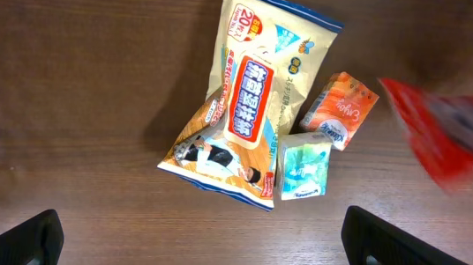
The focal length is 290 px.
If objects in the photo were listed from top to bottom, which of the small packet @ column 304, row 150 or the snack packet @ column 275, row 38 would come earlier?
the snack packet

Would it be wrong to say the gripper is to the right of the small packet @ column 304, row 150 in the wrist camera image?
yes

